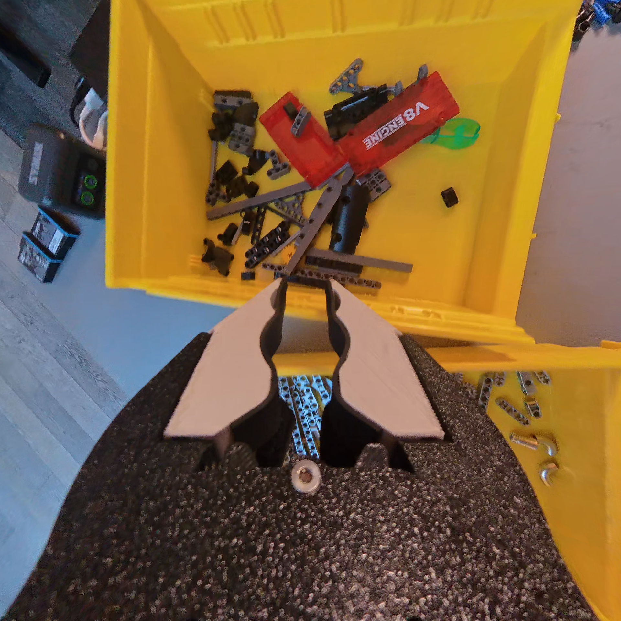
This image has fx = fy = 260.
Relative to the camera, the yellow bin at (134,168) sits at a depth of 20.0cm.
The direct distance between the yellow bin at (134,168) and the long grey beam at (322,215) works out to 15.3cm.
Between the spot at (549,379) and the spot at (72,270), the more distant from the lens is the spot at (72,270).
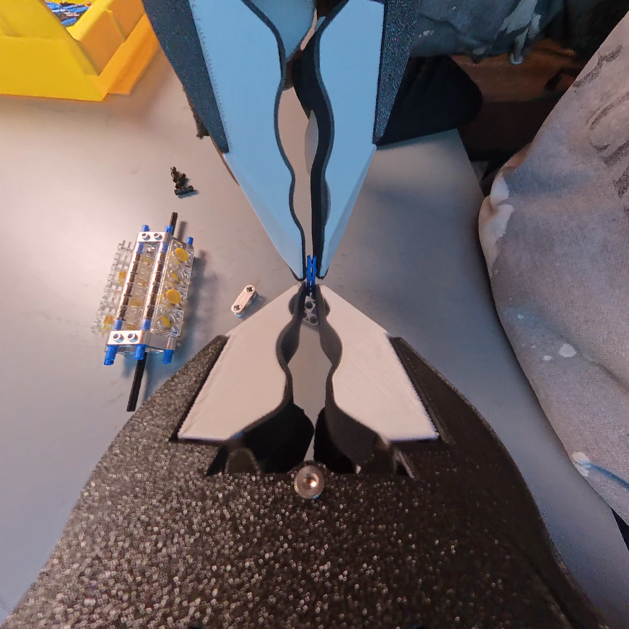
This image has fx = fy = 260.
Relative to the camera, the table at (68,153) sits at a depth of 24.6cm.
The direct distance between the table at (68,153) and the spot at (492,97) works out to 200.2cm.
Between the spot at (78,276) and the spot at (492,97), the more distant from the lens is the spot at (492,97).
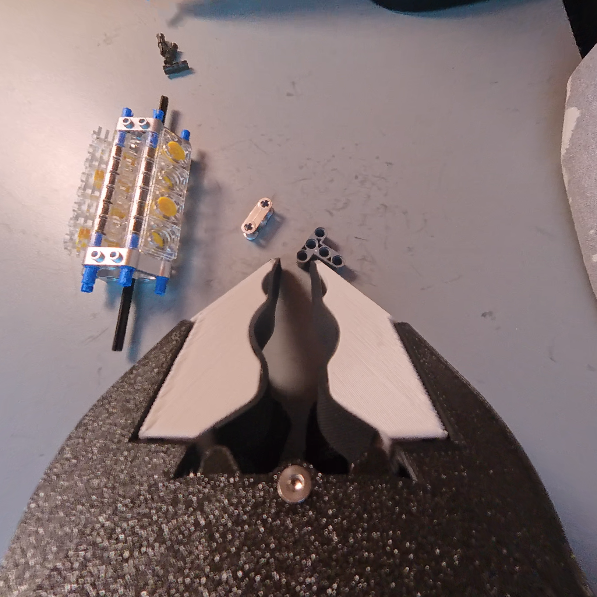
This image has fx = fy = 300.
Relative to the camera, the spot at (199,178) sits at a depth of 17.1cm.
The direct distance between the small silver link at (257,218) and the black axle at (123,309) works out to 7.9cm.
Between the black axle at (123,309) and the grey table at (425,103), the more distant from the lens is the grey table.
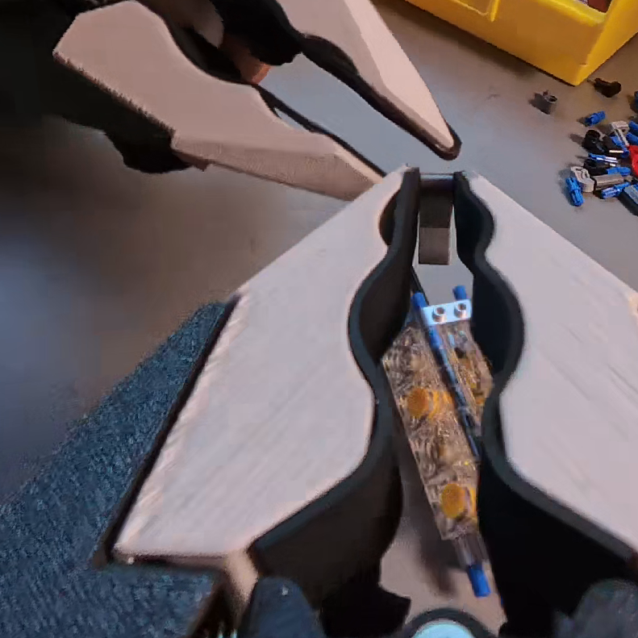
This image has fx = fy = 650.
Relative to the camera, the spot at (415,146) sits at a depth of 31.4cm.
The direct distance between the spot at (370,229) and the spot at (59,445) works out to 14.9cm.
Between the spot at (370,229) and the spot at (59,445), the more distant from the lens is the spot at (59,445).
